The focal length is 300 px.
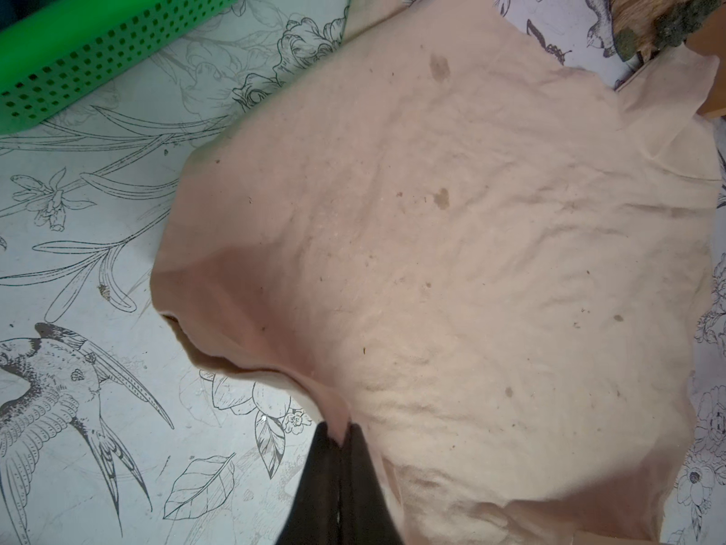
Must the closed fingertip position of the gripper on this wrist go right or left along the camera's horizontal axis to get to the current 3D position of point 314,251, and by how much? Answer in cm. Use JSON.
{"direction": "left", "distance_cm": 3.5}

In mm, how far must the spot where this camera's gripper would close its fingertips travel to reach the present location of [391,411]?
198

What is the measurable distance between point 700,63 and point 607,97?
0.140m

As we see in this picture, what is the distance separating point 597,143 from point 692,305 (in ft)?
0.853

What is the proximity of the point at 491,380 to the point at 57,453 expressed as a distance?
0.358m

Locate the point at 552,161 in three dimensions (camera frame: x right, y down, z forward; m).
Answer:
(0.207, -0.116, 0.351)

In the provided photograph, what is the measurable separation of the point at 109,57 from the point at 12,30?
0.069m

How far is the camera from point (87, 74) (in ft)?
0.557

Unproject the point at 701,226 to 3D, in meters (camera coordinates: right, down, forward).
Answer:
(0.464, -0.060, 0.456)

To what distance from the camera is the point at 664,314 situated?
42.8 centimetres

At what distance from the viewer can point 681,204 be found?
17.29 inches

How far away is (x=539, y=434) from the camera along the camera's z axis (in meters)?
0.348

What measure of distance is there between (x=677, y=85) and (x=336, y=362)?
0.532 metres

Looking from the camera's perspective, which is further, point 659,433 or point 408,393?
point 659,433

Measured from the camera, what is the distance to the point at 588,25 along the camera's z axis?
373mm

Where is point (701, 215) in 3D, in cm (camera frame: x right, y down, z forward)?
(46.4, -7.5, 45.6)

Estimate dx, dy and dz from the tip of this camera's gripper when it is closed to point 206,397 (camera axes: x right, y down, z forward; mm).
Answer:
(-112, 40, 129)

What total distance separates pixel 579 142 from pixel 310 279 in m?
0.346

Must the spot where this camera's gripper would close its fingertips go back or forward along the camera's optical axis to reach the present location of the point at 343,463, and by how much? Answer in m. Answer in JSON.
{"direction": "back", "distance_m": 0.019}

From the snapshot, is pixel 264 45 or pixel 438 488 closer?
pixel 264 45

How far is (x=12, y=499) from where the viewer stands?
183 mm

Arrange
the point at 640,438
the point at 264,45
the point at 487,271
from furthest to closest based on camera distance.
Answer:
the point at 640,438 > the point at 487,271 > the point at 264,45

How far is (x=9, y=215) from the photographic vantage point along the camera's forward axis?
17.9cm

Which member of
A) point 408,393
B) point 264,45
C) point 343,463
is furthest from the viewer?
point 408,393

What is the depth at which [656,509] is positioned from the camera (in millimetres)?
409

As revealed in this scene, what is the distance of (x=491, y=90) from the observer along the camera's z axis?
320mm

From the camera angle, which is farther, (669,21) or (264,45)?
(669,21)
